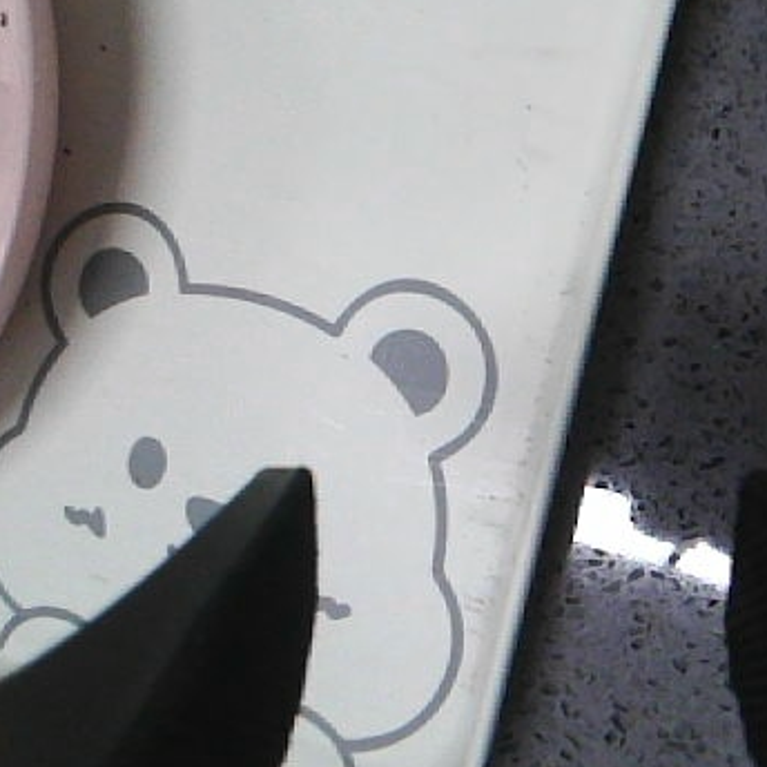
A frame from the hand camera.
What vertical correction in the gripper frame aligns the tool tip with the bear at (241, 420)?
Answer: Down: 36 millimeters.
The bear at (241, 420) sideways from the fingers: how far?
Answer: Left: 56 millimeters.
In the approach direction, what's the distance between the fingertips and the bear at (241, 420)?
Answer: 94 millimeters.
